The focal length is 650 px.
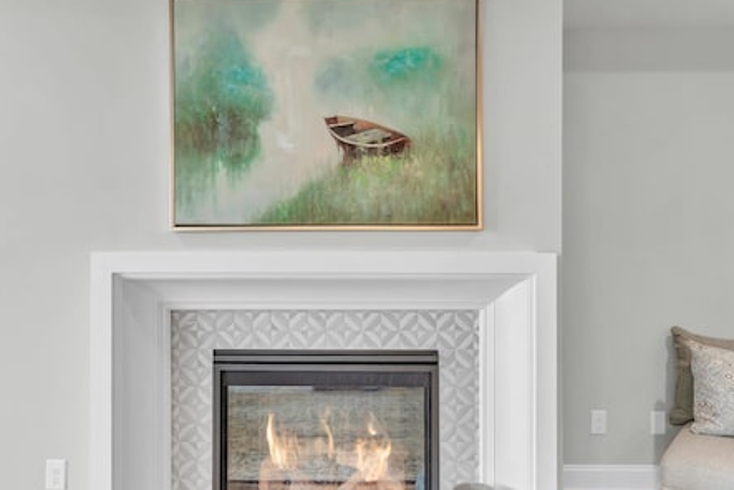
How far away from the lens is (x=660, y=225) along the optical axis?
3.32 meters

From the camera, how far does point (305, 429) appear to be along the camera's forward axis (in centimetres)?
256

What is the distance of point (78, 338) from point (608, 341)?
2.47 m

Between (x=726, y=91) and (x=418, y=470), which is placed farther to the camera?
(x=726, y=91)

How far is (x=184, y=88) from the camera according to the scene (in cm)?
237

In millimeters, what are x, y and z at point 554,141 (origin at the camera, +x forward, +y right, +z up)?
(2510, 696, 387)

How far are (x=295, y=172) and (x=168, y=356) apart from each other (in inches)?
33.7

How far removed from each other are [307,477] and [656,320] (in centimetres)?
191

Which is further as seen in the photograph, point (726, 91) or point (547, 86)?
point (726, 91)

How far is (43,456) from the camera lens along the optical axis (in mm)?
2362

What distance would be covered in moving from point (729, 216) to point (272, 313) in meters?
2.32

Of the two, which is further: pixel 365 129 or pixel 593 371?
pixel 593 371

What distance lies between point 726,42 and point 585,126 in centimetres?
78

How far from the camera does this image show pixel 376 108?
95.9 inches

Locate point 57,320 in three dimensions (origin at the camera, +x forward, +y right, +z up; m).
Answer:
(2.37, -1.17, -0.29)

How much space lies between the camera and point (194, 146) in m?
2.38

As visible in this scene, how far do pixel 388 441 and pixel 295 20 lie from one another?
1.66m

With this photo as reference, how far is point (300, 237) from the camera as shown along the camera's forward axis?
2.43 m

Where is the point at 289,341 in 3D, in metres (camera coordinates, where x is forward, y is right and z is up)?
(2.51, -0.30, -0.38)

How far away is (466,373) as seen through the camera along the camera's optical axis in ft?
8.39

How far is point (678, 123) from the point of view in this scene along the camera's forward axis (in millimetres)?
3318
